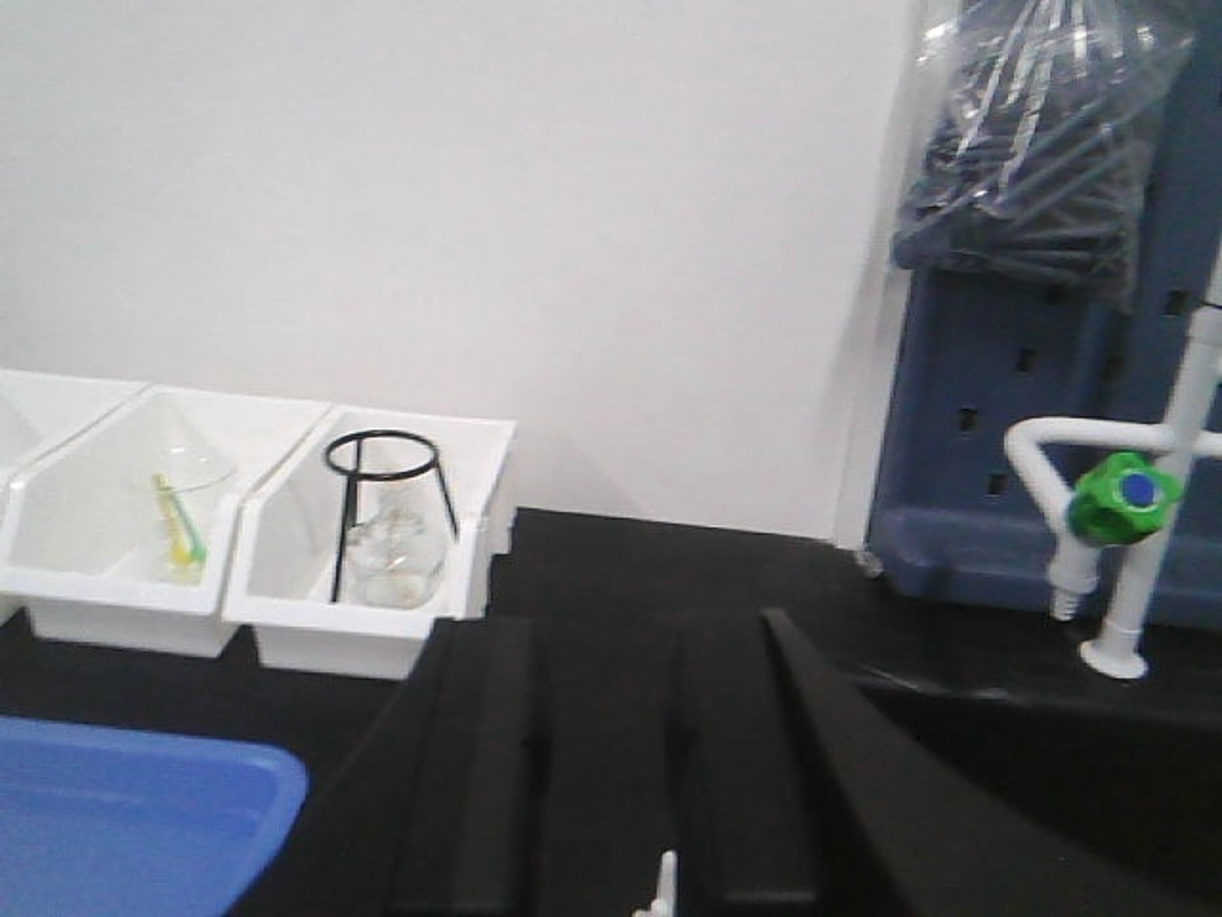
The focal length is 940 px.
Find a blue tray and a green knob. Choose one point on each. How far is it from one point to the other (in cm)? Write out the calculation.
Blue tray: at (125, 822), depth ≈ 51.8 cm
Green knob: at (1121, 501), depth ≈ 46.5 cm
Offset in the image plane ≈ 54.3 cm
Depth offset = 51.8 - 46.5 = 5.3 cm
Distance = √(offset in the image plane² + depth offset²) = √(54.3² + 5.3²) = 54.6 cm
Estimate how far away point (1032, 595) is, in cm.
74.8
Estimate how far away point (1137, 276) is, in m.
0.732
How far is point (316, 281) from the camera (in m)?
0.822
